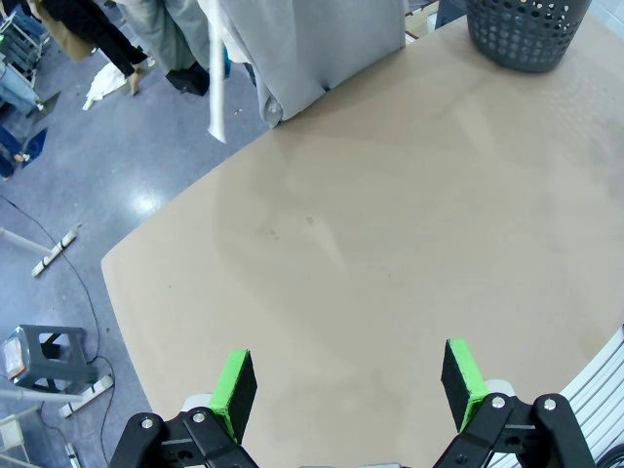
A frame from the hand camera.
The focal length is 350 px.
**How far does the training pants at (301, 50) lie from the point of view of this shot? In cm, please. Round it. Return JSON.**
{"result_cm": 47}

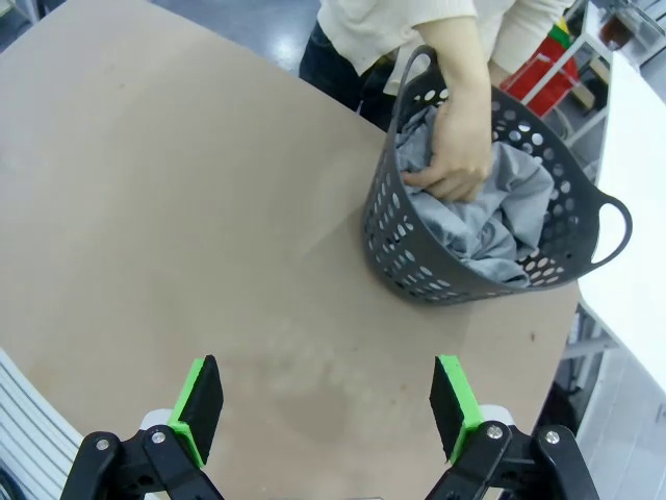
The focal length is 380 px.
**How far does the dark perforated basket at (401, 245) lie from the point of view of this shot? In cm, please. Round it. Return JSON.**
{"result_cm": 36}

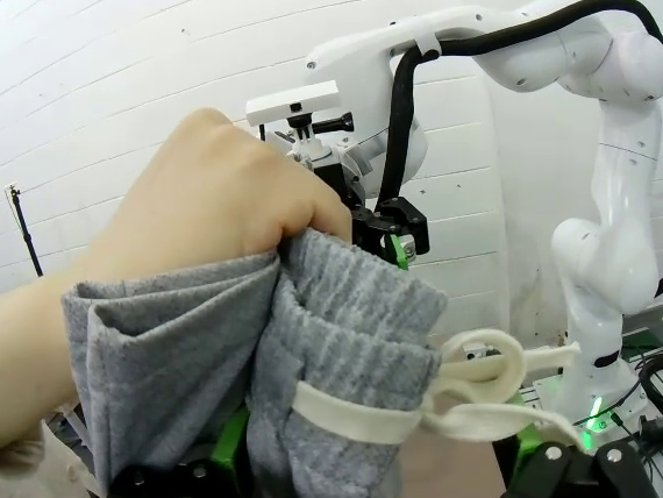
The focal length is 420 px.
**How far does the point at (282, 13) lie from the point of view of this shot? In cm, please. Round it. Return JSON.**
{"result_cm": 155}

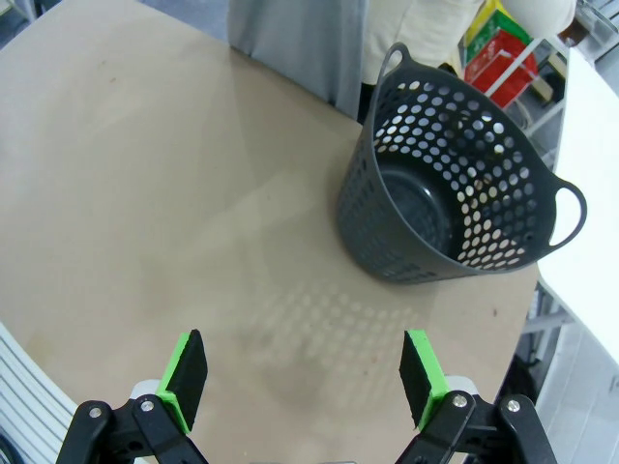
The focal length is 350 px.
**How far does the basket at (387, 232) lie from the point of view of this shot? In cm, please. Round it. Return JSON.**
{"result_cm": 34}

